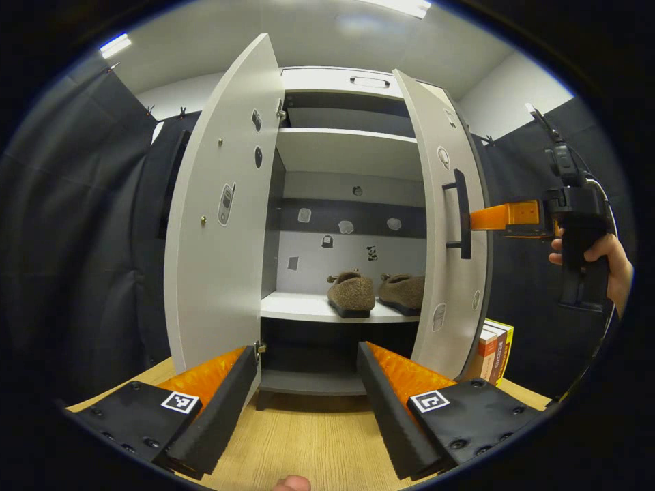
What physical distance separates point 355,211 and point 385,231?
5.30 inches

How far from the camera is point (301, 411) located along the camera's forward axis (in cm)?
47.7

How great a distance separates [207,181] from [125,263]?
972 millimetres

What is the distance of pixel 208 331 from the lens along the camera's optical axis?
0.203 metres

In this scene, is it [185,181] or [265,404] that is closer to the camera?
[185,181]

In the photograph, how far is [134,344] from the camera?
0.657m

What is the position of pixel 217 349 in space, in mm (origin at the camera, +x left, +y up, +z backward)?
(136, -151, -223)

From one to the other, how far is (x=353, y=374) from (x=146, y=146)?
1.516 m

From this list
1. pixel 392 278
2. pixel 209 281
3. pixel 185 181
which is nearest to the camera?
pixel 185 181

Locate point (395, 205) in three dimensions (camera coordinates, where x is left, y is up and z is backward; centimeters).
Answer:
(-24.8, 16.4, -75.6)

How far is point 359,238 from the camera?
0.740 m

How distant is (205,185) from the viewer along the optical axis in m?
0.195

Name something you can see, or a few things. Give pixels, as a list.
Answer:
- books [494,351]

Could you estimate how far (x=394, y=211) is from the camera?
0.753m

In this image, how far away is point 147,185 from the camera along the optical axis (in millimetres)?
801

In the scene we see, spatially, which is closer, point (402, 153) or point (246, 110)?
point (246, 110)

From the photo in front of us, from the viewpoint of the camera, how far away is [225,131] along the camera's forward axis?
0.706 ft

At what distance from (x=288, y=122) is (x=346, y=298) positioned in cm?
68.0
